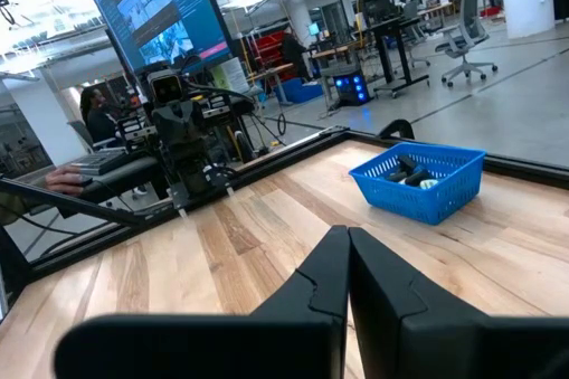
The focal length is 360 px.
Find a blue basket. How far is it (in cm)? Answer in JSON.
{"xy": [443, 204], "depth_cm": 43.3}
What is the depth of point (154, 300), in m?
0.48
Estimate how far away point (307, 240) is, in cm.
50.0
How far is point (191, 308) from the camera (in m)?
0.44
